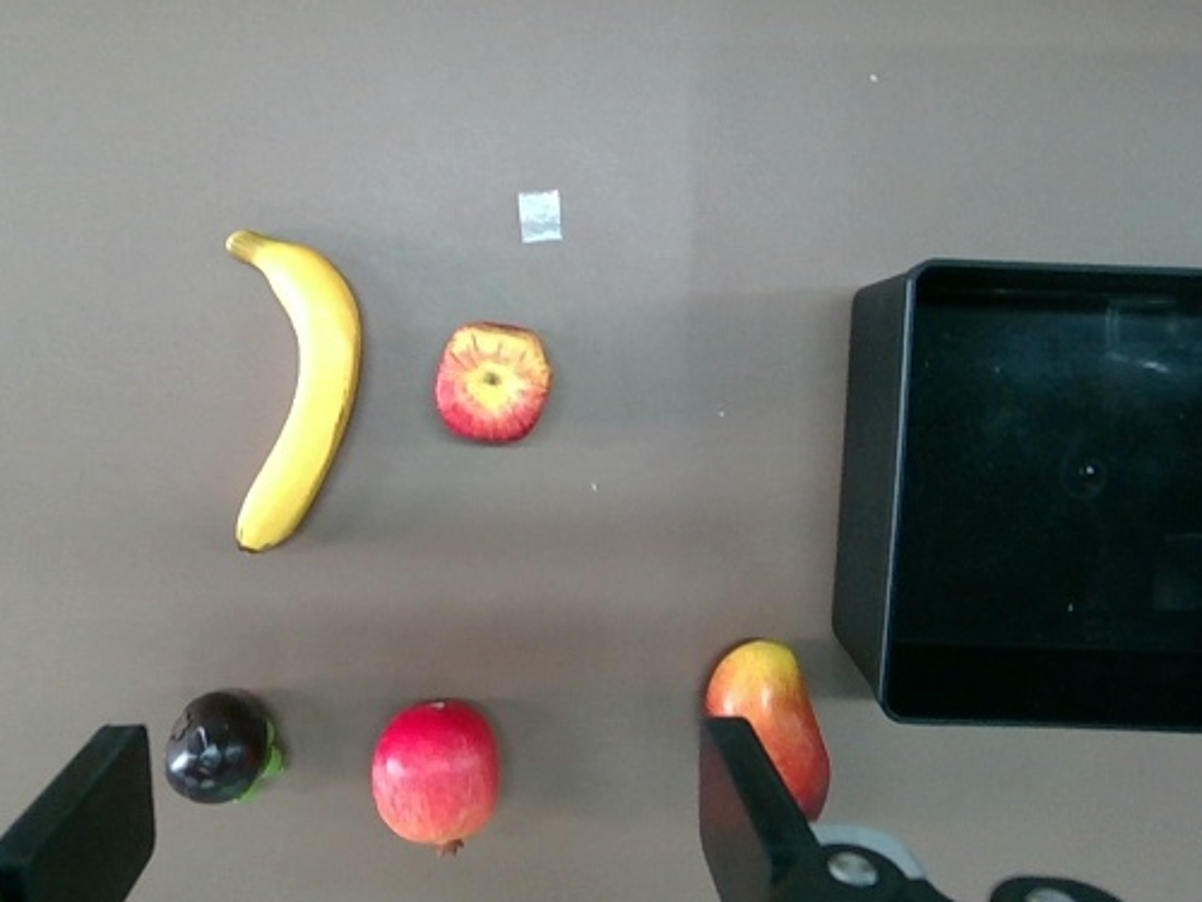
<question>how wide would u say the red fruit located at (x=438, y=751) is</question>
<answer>73 mm</answer>
